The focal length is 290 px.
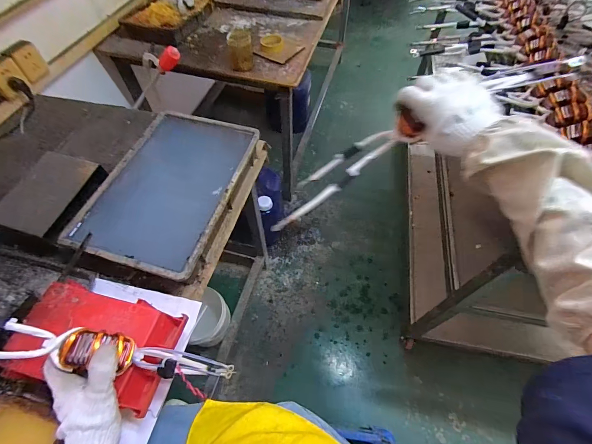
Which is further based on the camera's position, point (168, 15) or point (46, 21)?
point (168, 15)

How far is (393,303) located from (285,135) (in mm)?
898

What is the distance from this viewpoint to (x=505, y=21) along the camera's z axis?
0.804 metres

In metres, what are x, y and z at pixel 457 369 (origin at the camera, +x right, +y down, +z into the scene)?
(0.634, 0.581, 1.158)

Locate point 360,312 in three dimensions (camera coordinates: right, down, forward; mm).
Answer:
(294, 415, 1346)

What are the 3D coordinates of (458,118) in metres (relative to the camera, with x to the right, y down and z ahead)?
(0.188, -0.120, 0.339)

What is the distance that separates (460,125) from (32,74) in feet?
4.077

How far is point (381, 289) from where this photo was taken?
1.436m

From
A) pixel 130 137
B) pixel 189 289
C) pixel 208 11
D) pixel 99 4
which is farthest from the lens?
pixel 208 11

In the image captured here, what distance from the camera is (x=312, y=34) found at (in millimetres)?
1208

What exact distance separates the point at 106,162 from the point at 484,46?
1.038 metres

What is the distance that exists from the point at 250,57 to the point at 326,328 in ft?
3.763

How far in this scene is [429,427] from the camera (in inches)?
44.68

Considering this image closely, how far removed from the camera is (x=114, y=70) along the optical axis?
1234 mm

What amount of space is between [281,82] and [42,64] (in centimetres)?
77.4

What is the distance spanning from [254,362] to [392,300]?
67.1cm

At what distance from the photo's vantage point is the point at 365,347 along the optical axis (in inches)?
50.38

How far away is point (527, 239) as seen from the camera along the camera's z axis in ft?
0.995

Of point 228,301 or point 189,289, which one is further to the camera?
point 228,301

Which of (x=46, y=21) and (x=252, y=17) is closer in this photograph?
(x=46, y=21)

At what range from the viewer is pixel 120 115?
936 mm

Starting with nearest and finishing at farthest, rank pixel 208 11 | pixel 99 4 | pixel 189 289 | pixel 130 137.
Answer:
pixel 189 289, pixel 130 137, pixel 99 4, pixel 208 11

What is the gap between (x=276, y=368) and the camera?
1260mm
